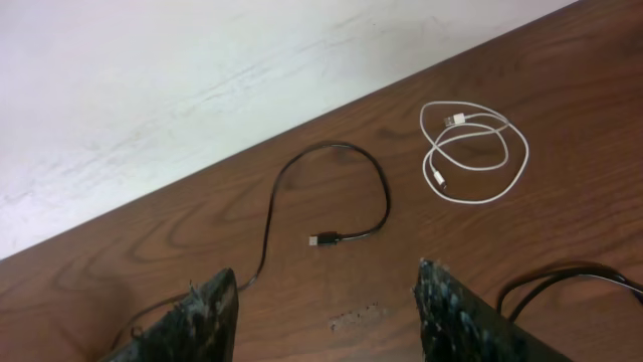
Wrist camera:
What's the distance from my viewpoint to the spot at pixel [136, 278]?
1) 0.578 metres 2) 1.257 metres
1)
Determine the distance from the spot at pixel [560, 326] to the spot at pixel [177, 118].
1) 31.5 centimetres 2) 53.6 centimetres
2)
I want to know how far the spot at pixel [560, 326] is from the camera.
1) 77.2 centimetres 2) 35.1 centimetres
2)
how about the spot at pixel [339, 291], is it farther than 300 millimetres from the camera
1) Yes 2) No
1)
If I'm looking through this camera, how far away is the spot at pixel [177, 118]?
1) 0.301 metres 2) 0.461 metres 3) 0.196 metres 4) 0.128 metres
2)
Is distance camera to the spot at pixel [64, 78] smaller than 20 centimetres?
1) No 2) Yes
1)
